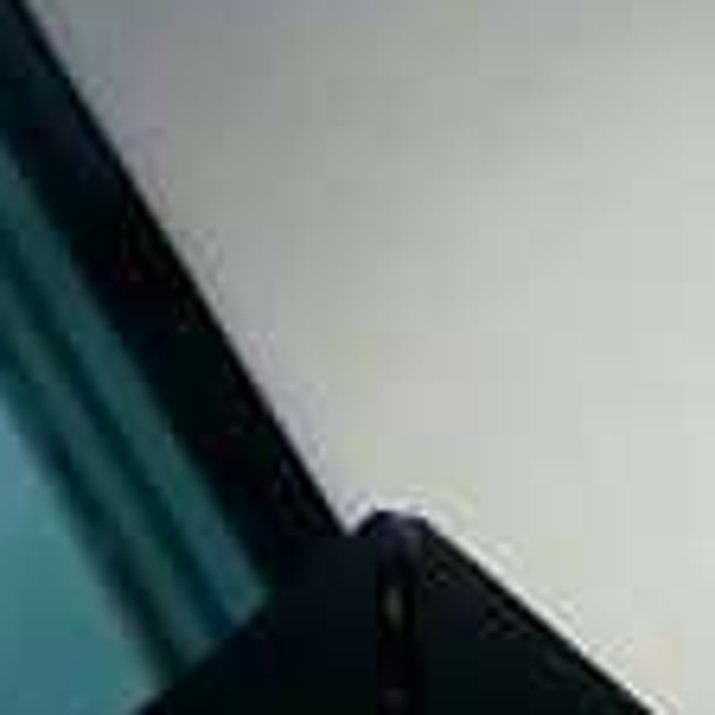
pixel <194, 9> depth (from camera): 0.497 m
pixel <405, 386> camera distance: 0.444 m
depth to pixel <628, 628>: 0.406 m
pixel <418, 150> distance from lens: 0.457 m
